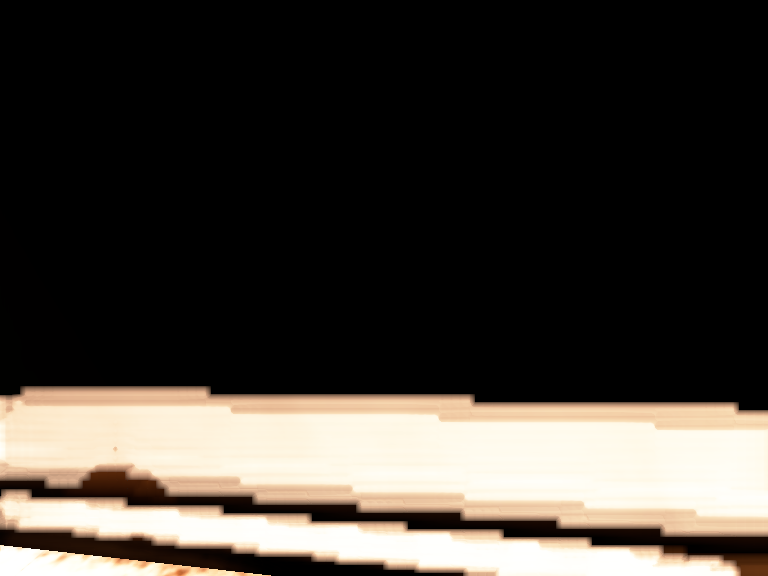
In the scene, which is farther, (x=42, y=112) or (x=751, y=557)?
(x=42, y=112)

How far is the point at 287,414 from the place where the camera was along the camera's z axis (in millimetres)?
1253

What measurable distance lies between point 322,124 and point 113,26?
53.1cm

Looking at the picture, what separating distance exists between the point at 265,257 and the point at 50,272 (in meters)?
0.61

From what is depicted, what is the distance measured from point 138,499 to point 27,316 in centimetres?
58.8

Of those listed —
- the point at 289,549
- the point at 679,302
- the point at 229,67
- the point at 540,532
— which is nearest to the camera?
the point at 679,302

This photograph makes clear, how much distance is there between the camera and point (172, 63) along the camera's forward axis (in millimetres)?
1115

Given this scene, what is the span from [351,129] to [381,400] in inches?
24.43

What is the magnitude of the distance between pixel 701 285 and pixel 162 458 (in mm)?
1368

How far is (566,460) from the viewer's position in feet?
3.71

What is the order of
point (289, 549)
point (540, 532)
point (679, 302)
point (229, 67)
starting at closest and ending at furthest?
point (679, 302), point (229, 67), point (540, 532), point (289, 549)

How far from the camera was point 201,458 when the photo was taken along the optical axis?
1.34 meters

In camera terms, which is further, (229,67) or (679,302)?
(229,67)

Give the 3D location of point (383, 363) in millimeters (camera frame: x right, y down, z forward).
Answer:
(-1, 176, 1170)

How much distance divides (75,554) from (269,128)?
139.3 centimetres

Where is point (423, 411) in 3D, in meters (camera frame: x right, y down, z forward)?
(0.093, 0.290, 1.176)

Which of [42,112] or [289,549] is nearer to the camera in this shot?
[42,112]

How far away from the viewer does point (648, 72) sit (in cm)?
93.3

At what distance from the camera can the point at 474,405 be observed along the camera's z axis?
1.15 metres

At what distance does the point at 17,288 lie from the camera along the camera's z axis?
133.8 cm

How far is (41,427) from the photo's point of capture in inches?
56.20

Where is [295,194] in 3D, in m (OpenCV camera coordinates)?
(-0.198, -0.209, 1.124)

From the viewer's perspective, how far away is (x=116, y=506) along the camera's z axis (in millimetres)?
1435
